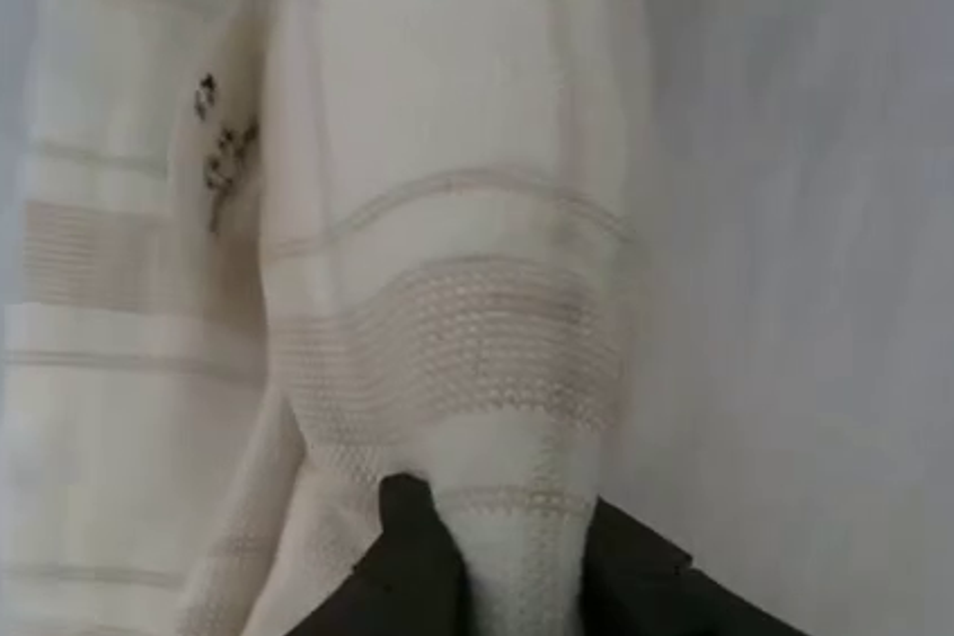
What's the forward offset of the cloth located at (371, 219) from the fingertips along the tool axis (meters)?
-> 0.017 m
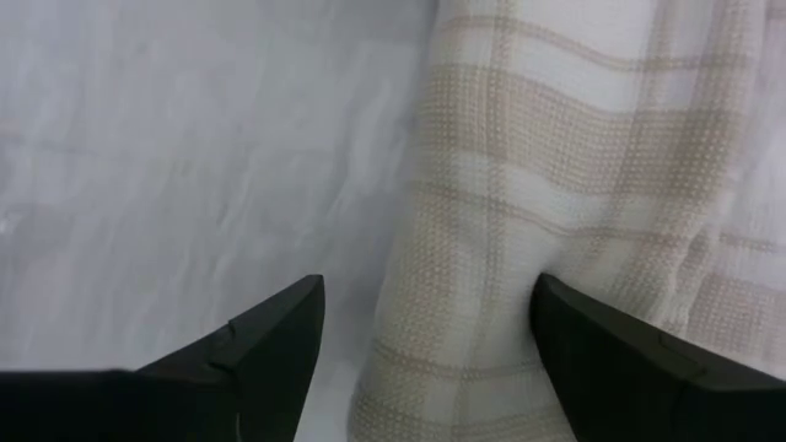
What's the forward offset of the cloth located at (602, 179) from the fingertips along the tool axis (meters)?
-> 0.011 m
